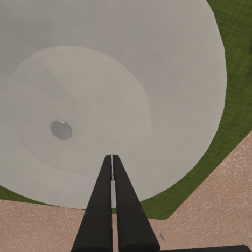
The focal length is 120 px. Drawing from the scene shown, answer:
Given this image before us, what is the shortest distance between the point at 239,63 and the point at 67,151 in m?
0.173

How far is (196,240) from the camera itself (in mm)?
293

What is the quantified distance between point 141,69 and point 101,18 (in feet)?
0.133

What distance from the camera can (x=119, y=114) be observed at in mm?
115

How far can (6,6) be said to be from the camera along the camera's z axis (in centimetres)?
6.6

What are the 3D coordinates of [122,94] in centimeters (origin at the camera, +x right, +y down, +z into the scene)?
(-0.4, -2.7, 10.6)

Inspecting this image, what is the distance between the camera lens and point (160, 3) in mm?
71

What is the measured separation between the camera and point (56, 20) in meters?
0.074

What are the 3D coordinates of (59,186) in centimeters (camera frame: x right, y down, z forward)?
(-8.6, 7.8, 15.1)

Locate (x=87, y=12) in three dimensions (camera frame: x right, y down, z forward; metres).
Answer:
(-0.024, -0.068, 0.073)

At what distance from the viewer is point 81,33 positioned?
0.263 feet

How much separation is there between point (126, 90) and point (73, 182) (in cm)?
13.1

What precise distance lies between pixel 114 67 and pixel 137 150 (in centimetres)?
8.6

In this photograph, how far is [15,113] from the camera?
10.5 centimetres

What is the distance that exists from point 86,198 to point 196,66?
184 millimetres

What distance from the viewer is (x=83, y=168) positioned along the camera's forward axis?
5.81 inches

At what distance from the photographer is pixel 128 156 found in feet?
0.467
